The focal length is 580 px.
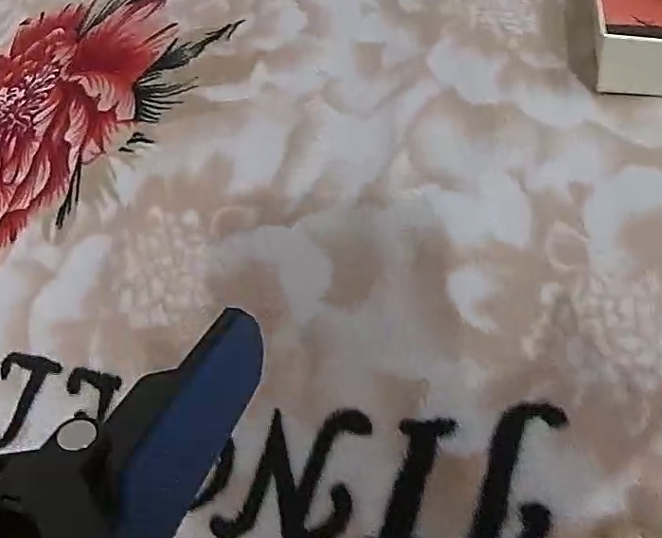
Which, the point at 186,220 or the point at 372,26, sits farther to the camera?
the point at 372,26

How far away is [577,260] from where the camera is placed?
8.40 inches

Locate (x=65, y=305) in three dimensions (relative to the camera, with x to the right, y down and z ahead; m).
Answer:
(-0.129, 0.023, 0.263)

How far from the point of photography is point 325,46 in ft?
1.069

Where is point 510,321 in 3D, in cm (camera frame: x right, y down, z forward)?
(6.4, 2.0, 20.7)

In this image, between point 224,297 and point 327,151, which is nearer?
point 224,297

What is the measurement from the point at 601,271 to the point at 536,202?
4.2cm

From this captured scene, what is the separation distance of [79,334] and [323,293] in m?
0.118

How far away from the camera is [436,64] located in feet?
0.952

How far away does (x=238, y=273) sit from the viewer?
248 mm

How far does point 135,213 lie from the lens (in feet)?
0.920

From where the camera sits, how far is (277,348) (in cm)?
22.5

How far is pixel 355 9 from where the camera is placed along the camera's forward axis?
1.122ft

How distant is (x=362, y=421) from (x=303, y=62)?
20.8cm

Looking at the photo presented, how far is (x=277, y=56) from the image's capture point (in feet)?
1.081

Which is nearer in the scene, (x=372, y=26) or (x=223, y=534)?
(x=223, y=534)

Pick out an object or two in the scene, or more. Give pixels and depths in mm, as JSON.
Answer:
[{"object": "bed", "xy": [404, 76], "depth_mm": 291}]

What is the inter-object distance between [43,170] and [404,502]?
10.72 inches
